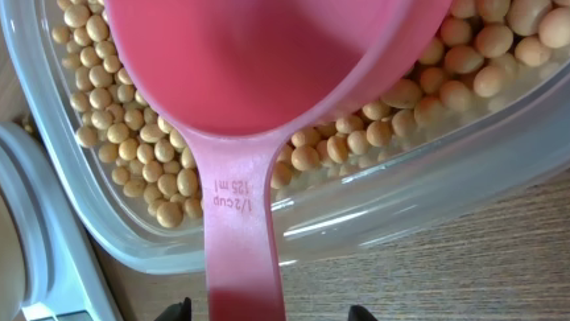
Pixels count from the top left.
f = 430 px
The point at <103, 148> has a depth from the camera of 13.3 centimetres.
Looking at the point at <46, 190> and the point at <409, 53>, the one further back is the point at <46, 190>.
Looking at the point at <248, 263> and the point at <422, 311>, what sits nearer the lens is the point at <248, 263>.
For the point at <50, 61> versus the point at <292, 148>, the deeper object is the point at <50, 61>.
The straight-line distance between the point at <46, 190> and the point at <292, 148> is 24.0 centimetres.
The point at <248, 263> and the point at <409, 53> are 4.8 centimetres apart.
